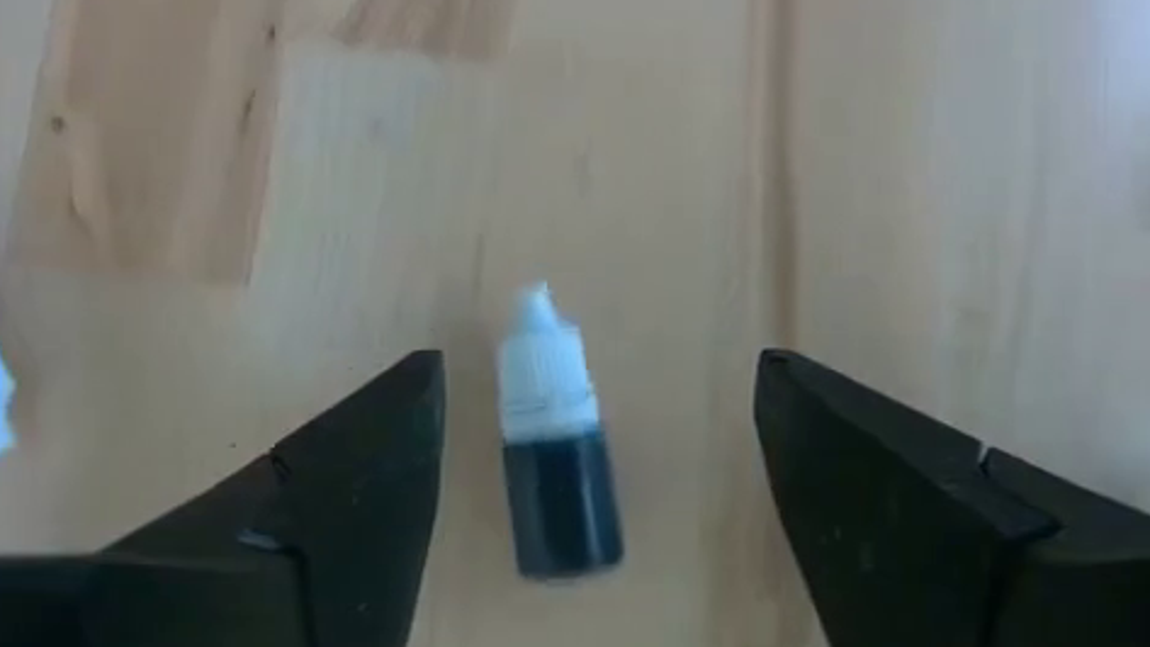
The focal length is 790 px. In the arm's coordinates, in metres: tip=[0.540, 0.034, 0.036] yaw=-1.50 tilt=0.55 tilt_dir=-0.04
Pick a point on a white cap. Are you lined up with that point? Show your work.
White cap: pixel (548, 378)
Spot straight below the gripper: (597, 398)
Error right in the image ≈ -0.008 m
Error up in the image ≈ 0.003 m
Image right, in the arm's axes = (cos(yaw), sin(yaw)) = (cos(-1.50), sin(-1.50)) = (0.071, -0.997)
Image up, in the arm's axes = (-sin(yaw), cos(yaw)) = (0.997, 0.071)
Move = error right × image right + error up × image up = -0.008 × (0.071, -0.997) + 0.003 × (0.997, 0.071) = (0.002, 0.008) m
Target = tip + move = (0.540, 0.034) + (0.002, 0.008) = (0.542, 0.042) m
Distance to move = √(0.002² + 0.008²) = 0.008 m
Lined up (within 0.02 m)? 0.008 < 0.02, so yes
